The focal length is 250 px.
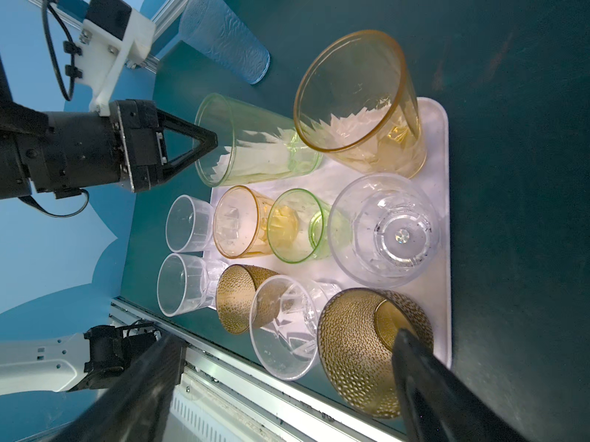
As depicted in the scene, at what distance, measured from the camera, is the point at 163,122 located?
211 mm

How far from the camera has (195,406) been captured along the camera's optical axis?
432 mm

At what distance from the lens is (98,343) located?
1.311 feet

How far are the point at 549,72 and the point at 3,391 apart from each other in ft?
2.213

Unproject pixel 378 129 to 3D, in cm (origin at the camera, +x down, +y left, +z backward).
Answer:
(-5.4, -5.1, -15.4)

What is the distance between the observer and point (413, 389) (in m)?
0.088

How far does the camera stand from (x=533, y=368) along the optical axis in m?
0.209

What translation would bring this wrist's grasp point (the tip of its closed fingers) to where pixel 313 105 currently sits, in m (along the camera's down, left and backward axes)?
(-0.133, -0.022, -0.103)

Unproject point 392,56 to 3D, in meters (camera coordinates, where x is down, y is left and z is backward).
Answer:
(-0.102, -0.064, -0.162)

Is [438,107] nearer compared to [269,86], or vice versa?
[438,107]

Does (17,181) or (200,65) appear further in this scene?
(200,65)

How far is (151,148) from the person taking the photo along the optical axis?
199 mm

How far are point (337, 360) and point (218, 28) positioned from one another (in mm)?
425

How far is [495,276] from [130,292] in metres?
0.767

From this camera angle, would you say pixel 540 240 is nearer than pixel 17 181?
No

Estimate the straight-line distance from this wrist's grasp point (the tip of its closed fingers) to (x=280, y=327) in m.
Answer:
0.206

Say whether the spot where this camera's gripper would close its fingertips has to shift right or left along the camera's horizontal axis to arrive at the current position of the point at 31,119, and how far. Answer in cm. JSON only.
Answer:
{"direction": "left", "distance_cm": 16.7}

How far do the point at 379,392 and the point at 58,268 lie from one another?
0.797 metres

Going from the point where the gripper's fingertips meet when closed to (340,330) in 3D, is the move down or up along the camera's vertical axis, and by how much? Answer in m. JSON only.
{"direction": "down", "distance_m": 0.046}

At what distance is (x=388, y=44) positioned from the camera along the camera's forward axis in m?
0.157

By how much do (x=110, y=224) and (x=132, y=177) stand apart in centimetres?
65.2

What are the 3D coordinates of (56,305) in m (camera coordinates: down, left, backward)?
(0.202, 0.613, -0.618)

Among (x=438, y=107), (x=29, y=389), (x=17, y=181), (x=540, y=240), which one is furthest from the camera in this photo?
(x=29, y=389)

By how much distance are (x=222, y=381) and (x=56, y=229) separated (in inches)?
23.09

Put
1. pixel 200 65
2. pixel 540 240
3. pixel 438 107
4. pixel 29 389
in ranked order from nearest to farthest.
pixel 540 240 → pixel 438 107 → pixel 29 389 → pixel 200 65

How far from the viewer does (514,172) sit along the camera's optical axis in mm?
226

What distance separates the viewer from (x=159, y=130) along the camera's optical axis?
0.205 metres
